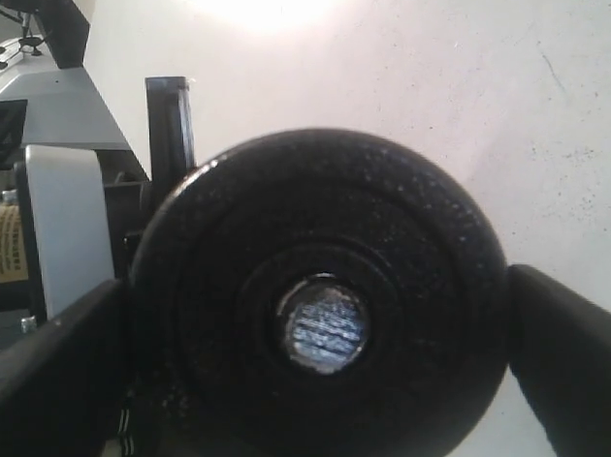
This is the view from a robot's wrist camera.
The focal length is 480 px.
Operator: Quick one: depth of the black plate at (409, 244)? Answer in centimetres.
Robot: Looks like 9.9 centimetres.
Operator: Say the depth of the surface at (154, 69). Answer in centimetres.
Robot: Roughly 72.9 centimetres from the viewpoint.
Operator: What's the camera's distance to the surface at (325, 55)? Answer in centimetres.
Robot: 43.7 centimetres.
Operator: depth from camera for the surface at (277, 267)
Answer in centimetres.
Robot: The surface at (277, 267) sits about 9.9 centimetres away.
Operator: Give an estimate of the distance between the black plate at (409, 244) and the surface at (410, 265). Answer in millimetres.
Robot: Roughly 4 millimetres in a straight line.
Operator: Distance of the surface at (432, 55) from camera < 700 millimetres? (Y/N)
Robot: Y
